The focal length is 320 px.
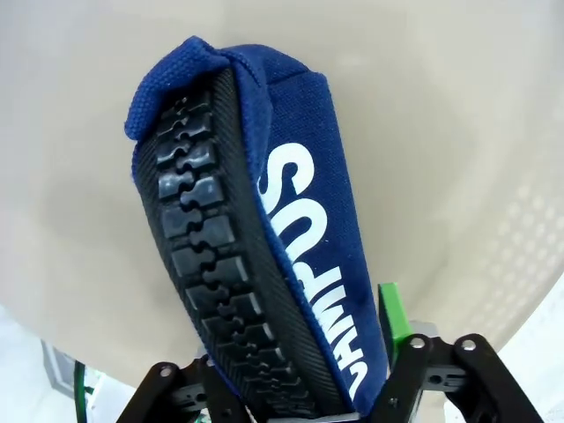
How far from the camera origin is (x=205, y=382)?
0.088 meters

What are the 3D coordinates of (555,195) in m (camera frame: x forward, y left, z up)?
(0.139, -0.161, 0.013)

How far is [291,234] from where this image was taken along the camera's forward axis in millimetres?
126

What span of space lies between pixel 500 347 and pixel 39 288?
14.49 inches

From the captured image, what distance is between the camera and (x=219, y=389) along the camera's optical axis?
84mm

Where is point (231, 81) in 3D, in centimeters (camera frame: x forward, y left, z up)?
(6.6, 1.1, 3.0)

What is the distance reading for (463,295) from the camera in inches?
6.79

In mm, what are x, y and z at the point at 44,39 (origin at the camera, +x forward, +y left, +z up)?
(120, 132, 98)

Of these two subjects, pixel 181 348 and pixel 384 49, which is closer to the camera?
pixel 384 49

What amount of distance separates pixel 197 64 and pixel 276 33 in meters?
0.072

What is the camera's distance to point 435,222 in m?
0.153

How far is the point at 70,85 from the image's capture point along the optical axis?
0.132m

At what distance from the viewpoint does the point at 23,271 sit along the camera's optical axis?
0.195 metres

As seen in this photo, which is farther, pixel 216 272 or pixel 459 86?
pixel 459 86

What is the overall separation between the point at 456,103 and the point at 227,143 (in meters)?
0.117

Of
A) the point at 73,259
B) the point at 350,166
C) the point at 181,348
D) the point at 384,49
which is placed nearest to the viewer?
the point at 384,49

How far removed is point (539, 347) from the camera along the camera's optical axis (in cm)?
15.3

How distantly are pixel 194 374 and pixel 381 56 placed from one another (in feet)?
0.469

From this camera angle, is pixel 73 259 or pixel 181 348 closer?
pixel 73 259

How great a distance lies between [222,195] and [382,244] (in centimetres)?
11.9

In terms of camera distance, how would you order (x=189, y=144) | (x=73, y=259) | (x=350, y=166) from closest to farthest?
(x=189, y=144) < (x=350, y=166) < (x=73, y=259)

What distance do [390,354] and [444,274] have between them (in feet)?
0.281

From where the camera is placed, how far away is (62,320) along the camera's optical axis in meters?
0.213
